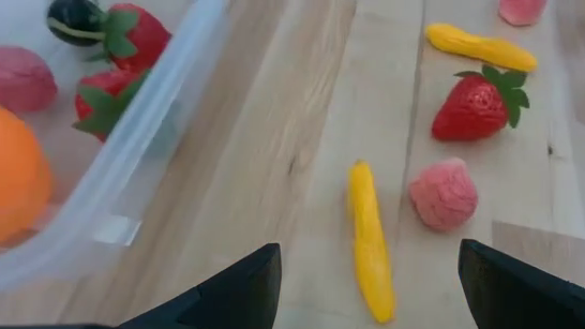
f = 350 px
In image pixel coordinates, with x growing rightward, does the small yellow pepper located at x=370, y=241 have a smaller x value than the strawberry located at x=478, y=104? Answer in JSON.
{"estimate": "yes"}
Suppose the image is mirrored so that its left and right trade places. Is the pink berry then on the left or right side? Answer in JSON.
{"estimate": "left"}
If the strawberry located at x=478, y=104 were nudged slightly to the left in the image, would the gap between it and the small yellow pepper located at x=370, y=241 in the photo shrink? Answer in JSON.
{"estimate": "yes"}
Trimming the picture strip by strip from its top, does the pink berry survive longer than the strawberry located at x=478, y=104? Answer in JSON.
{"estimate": "yes"}
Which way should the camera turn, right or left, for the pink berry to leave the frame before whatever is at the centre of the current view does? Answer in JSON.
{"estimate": "left"}
